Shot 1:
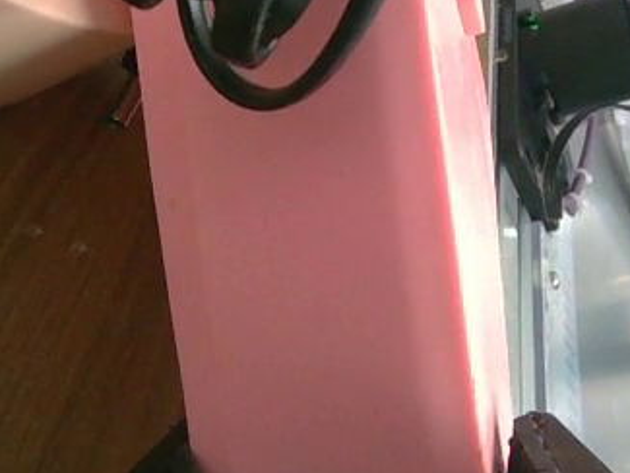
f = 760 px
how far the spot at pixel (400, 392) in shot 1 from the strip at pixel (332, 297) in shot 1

0.011 m

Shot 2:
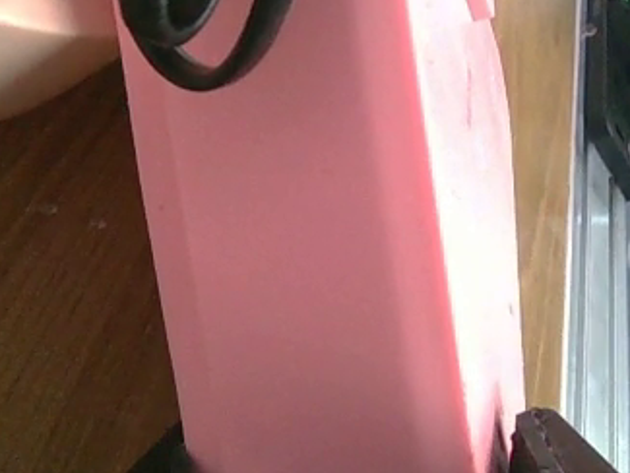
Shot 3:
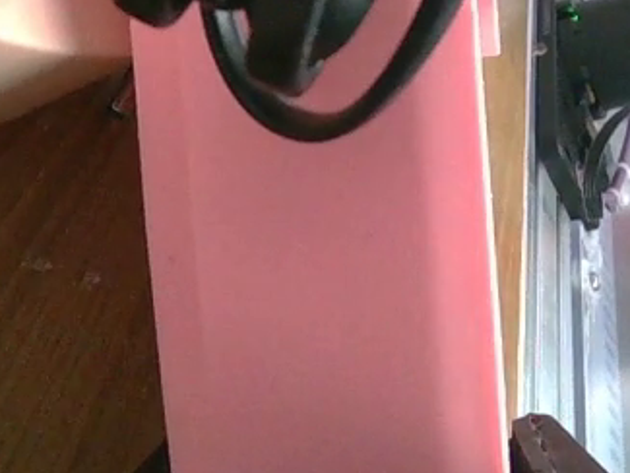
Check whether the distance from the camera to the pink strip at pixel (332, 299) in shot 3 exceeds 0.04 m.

Yes

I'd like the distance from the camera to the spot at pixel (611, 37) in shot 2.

0.372 m

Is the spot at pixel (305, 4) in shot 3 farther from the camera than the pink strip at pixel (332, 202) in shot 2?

No

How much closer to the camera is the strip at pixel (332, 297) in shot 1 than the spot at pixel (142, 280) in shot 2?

0.051 m

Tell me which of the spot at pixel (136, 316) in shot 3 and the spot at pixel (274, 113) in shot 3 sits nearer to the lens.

The spot at pixel (274, 113) in shot 3

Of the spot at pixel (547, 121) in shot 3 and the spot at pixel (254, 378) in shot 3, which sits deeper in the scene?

The spot at pixel (547, 121) in shot 3

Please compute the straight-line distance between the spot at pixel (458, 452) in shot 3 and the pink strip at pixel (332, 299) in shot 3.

0.018 m

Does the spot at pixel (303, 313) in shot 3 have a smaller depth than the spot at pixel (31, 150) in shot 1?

Yes

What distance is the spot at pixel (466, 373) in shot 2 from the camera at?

0.071 m

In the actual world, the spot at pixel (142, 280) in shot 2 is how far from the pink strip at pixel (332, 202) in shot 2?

0.061 m

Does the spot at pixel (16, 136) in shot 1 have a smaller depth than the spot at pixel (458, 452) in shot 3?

No

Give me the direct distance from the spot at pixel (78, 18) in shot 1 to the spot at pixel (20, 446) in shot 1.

0.055 m

